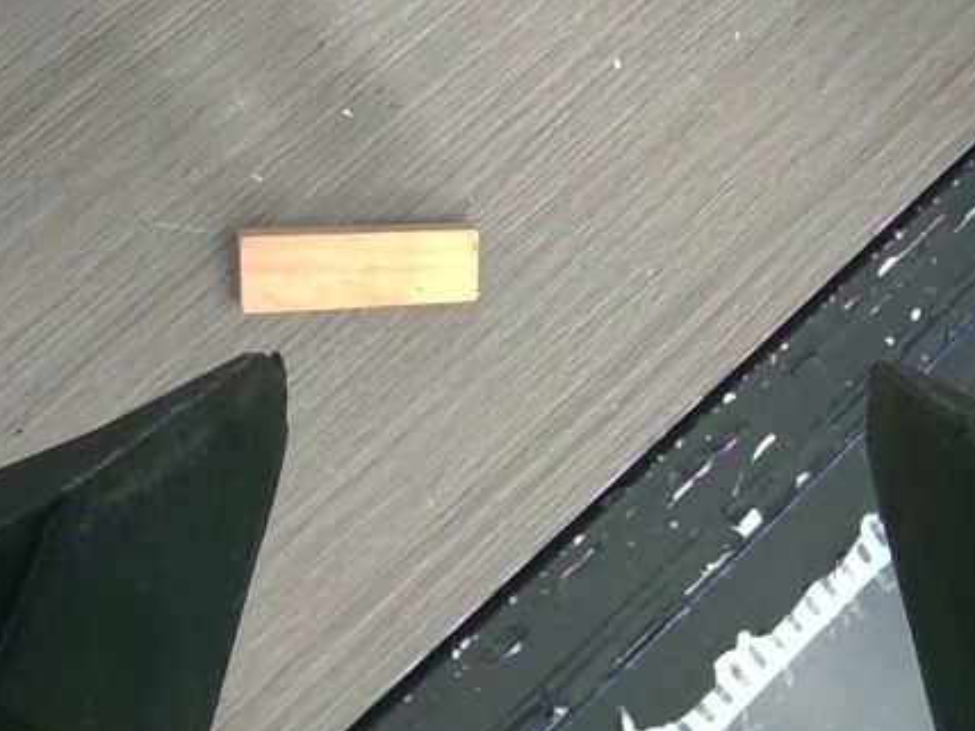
End to end, the rectangular wooden block at [411, 263] spans about seven centimetres.
The rectangular wooden block at [411, 263] appears at a camera distance of thirty-two centimetres.
